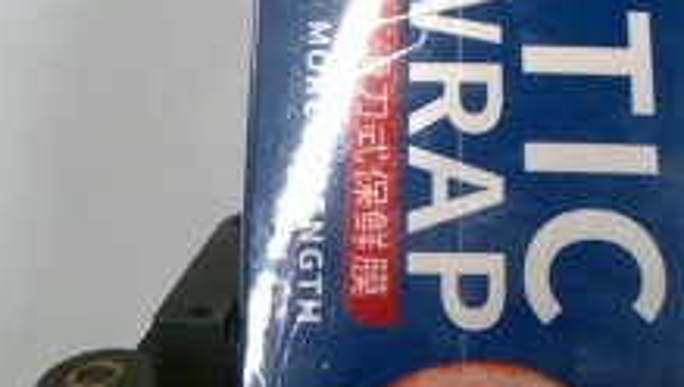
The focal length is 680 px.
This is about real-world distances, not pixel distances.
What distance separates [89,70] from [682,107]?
0.167 m

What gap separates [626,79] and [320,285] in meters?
0.042

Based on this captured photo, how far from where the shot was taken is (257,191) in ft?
0.253

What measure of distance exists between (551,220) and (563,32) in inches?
0.89

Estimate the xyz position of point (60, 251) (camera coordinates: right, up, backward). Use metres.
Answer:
(-0.075, -0.016, -0.186)

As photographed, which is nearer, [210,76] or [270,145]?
[270,145]

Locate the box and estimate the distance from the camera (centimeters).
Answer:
[495, 257], 7.2 centimeters

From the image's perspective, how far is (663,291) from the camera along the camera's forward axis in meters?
0.069

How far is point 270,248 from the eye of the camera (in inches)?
2.96

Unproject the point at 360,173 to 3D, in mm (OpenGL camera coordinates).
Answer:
(2, 2, -76)

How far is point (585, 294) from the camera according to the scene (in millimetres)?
70

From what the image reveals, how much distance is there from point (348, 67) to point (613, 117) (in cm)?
3.1

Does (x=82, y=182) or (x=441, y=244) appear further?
(x=82, y=182)

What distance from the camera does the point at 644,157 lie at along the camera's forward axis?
0.241 feet

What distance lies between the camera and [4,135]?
0.195 meters

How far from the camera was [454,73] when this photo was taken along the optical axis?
0.256 feet

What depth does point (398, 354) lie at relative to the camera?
0.070 metres
